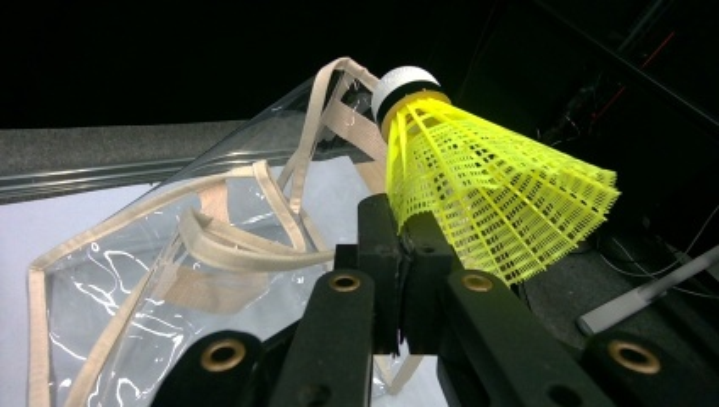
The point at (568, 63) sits 133cm from the camera.
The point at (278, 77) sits 117cm from the camera.
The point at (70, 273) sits 31cm from the camera.
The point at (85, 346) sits 28cm from the camera.
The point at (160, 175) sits 125cm from the camera.
